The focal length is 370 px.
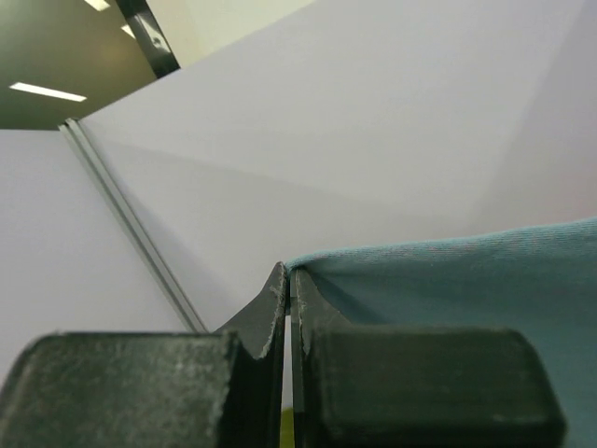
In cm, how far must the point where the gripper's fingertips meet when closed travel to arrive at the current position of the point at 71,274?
56.8

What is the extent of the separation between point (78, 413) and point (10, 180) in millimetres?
675

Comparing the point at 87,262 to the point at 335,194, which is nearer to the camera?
the point at 87,262

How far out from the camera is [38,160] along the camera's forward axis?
0.611 metres

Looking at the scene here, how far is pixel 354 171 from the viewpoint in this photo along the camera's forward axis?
75.4cm

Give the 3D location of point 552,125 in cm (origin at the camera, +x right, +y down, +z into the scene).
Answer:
(52.2, -20.7, 74.7)

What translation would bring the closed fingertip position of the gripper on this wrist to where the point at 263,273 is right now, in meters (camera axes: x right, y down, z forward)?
(-0.074, 0.085, 0.646)

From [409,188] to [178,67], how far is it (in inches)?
21.54

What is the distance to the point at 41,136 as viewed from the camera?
63.6 cm

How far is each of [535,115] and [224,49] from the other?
63.7 cm

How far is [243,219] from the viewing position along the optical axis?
0.765 m

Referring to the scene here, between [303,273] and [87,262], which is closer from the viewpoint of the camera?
[303,273]

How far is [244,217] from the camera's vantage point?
764 mm

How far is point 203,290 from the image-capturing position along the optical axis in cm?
79.6

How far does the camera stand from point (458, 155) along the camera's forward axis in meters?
0.757

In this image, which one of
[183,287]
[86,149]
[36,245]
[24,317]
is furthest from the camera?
[183,287]

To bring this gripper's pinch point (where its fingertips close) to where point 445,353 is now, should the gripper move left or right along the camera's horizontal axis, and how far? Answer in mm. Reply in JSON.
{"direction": "right", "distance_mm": 17}

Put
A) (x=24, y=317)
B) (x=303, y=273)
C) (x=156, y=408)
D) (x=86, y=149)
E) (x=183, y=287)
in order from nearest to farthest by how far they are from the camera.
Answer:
(x=156, y=408) → (x=303, y=273) → (x=24, y=317) → (x=86, y=149) → (x=183, y=287)

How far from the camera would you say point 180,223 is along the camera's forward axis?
0.758 m

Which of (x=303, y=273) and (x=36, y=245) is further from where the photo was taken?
(x=36, y=245)

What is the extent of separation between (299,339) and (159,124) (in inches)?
28.68

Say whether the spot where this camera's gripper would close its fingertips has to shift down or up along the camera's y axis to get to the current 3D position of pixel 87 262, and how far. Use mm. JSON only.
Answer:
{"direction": "down", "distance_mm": 44}

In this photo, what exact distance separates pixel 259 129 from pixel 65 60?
56.5cm

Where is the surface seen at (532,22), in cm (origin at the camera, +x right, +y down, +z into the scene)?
(44.9, -39.2, 69.9)

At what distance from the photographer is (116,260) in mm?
681

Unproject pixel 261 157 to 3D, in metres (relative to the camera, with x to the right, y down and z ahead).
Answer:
(-0.076, -0.138, 0.737)

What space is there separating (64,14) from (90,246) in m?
0.600
